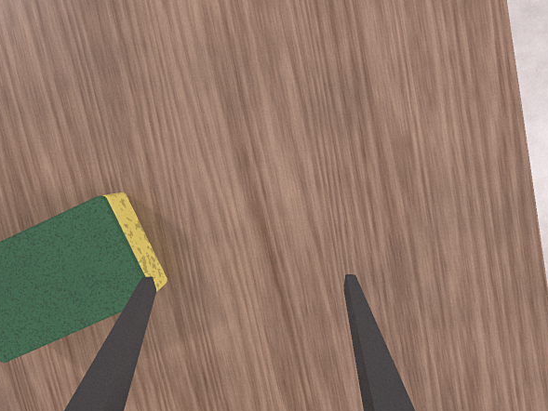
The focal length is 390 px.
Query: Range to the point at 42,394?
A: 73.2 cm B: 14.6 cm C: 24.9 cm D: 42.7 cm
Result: C: 24.9 cm
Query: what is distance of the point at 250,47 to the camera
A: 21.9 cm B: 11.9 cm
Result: A: 21.9 cm
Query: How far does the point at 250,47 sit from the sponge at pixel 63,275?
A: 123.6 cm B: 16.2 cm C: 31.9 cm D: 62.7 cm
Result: B: 16.2 cm
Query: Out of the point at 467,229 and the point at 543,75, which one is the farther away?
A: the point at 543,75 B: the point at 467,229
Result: A: the point at 543,75
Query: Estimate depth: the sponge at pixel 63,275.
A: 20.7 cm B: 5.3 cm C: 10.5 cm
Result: A: 20.7 cm
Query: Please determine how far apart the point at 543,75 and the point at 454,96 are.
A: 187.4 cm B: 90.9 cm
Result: B: 90.9 cm
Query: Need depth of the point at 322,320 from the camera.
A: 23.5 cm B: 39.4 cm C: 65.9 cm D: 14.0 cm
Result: A: 23.5 cm
